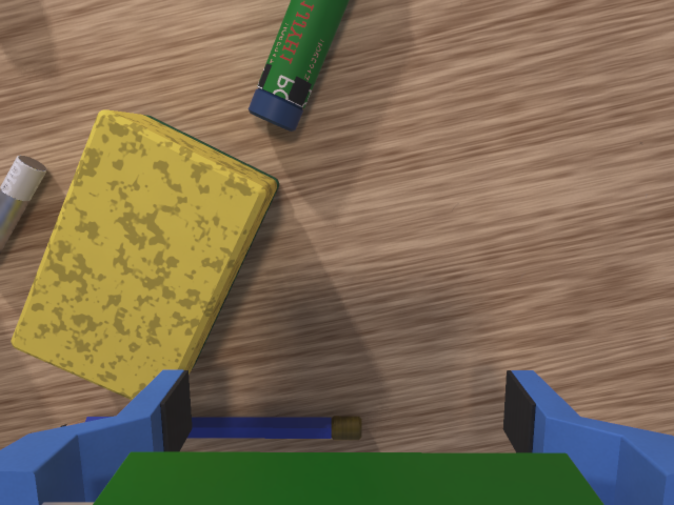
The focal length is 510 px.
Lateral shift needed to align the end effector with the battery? 120 mm to the left
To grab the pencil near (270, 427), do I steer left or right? left
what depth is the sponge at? 162 mm
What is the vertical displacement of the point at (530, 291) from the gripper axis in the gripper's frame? 20 mm up
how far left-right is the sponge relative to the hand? 65 mm to the left
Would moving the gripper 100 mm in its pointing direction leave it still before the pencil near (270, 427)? no
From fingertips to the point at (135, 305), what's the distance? 74 mm
